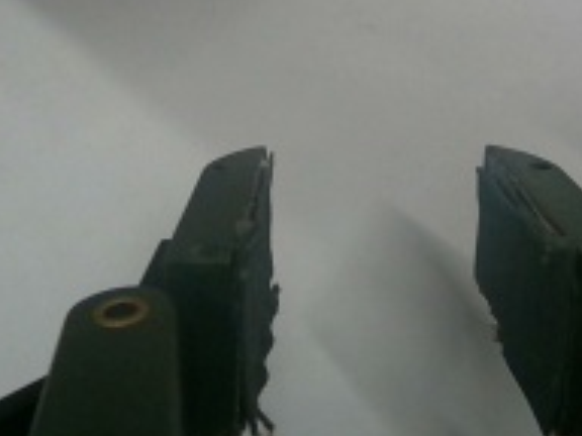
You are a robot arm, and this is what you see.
(1) Looking at this photo, is the spot at pixel column 74, row 101 farther from the camera than the spot at pixel column 431, row 216? Yes or no?
Solution: yes
(2) What's the distance to the spot at pixel column 50, row 189 from the camera position? In metres, please.
Solution: 0.141 m
(3) Length of the straight line joining the spot at pixel column 74, row 101 and the spot at pixel column 50, row 189? In metres, please.
Solution: 0.023 m
(4) Range to the spot at pixel column 325, row 110? In metres, please.
Solution: 0.141 m
(5) the depth at the spot at pixel column 307, row 98? In metres, please.
Solution: 0.143 m
(6) Distance of the spot at pixel column 450, row 379 from the lens? In metres, please.
Solution: 0.113 m
(7) please estimate depth for the spot at pixel column 4, row 355
In metres, please.
Solution: 0.126 m
